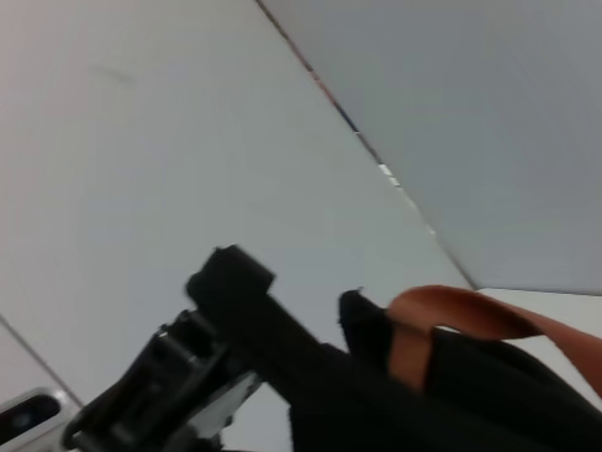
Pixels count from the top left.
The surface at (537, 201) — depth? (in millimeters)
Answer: 652 millimeters
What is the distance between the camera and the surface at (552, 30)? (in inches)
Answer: 20.0 inches
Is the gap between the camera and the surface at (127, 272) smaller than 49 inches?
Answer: yes
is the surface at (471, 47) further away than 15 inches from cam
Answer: yes
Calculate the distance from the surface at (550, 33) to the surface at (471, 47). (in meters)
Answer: 0.084 meters
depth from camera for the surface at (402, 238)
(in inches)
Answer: 33.3 inches
